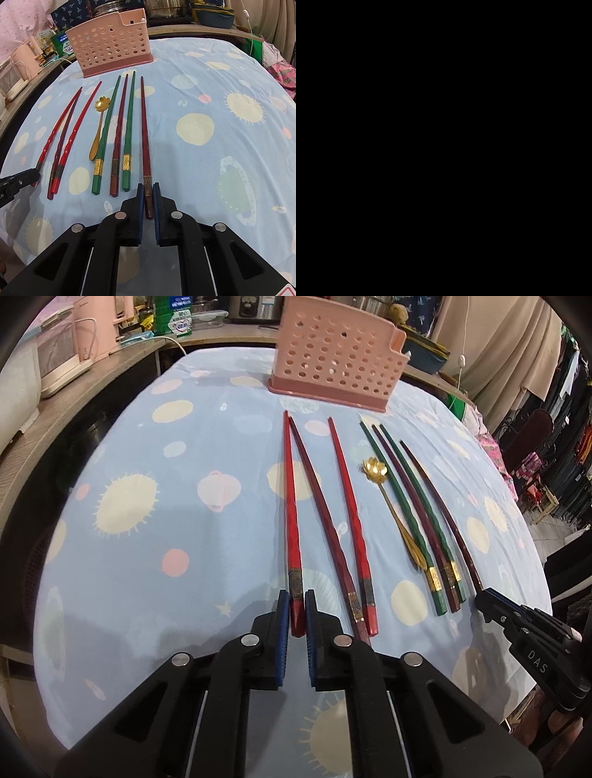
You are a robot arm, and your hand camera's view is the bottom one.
**Question:** Depth comparison between the blue patterned tablecloth near (166, 526) and the gold flower-bowled spoon near (374, 468): which is farther? Use a full sentence.
**Answer:** Measured from the camera, the farther of the blue patterned tablecloth near (166, 526) and the gold flower-bowled spoon near (374, 468) is the gold flower-bowled spoon.

**Question:** Depth comparison between point (288, 696) and the pink perforated utensil holder near (333, 351): which is farther? Use a full sentence.
**Answer:** Measured from the camera, the farther of point (288, 696) and the pink perforated utensil holder near (333, 351) is the pink perforated utensil holder near (333, 351).

**Question:** Depth comparison between point (260, 529) and point (416, 434): which is farther? Use a full sentence.
**Answer:** Measured from the camera, the farther of point (260, 529) and point (416, 434) is point (416, 434).

**Question:** Depth comparison between point (448, 498) and point (213, 660): which is farther? Use a full sentence.
**Answer:** Measured from the camera, the farther of point (448, 498) and point (213, 660) is point (448, 498).

**Question:** Depth comparison between point (408, 631) and point (284, 483): which is farther? Use a full sentence.
**Answer:** Measured from the camera, the farther of point (408, 631) and point (284, 483) is point (284, 483).

**Question:** Between the pink perforated utensil holder near (333, 351) and the blue patterned tablecloth near (166, 526), how far is it? (in inches) Use a full sentence.
**Answer:** The estimated distance from the pink perforated utensil holder near (333, 351) to the blue patterned tablecloth near (166, 526) is 10.7 inches.

